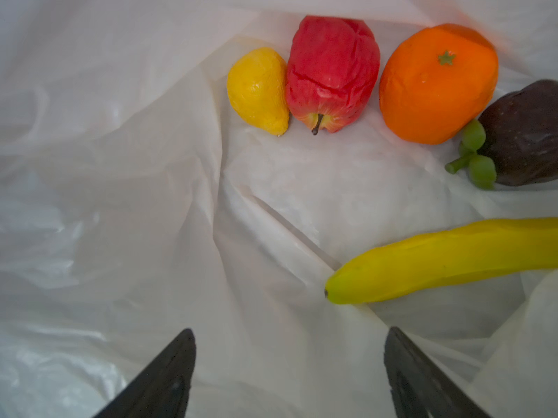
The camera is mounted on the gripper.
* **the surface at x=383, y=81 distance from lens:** 0.159 meters
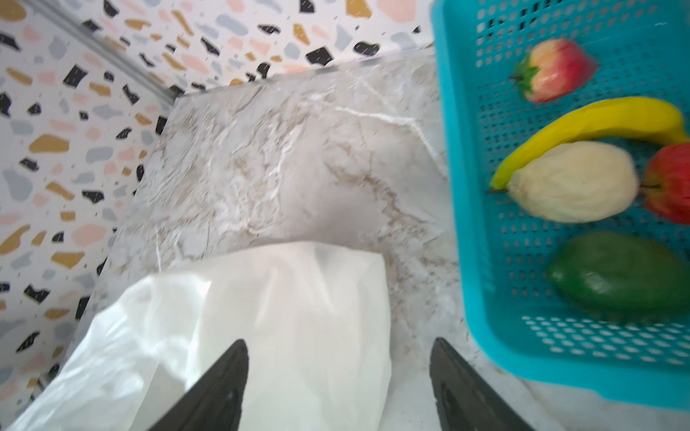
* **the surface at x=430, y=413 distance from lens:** 0.245 meters
